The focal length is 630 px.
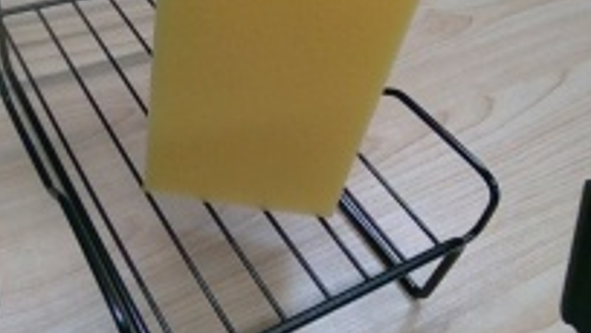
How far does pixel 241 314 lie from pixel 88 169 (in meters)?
0.093

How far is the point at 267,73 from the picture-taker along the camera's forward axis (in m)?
0.182

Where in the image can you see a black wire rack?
(239, 264)

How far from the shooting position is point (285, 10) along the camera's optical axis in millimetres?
167

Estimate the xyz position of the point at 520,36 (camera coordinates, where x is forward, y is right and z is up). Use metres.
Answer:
(0.415, 0.139, 0.082)

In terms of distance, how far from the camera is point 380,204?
292mm

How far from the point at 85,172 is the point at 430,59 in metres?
0.213

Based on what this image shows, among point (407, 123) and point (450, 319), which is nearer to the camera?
point (450, 319)

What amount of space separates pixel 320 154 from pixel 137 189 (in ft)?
0.317

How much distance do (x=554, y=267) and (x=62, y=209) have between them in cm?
21.4

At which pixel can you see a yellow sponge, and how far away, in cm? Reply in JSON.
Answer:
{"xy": [288, 30], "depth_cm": 17.2}

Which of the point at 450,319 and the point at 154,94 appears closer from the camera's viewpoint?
the point at 154,94

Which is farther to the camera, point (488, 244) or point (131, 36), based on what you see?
point (131, 36)

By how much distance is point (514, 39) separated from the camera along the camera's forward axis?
410 millimetres

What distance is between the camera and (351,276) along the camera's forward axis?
26.3 cm

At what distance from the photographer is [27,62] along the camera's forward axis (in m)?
0.301

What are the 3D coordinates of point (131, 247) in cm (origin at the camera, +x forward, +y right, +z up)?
(24.5, -6.6, -3.3)

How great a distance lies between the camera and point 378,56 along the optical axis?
18.0 centimetres

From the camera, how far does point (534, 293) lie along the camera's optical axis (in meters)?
0.278
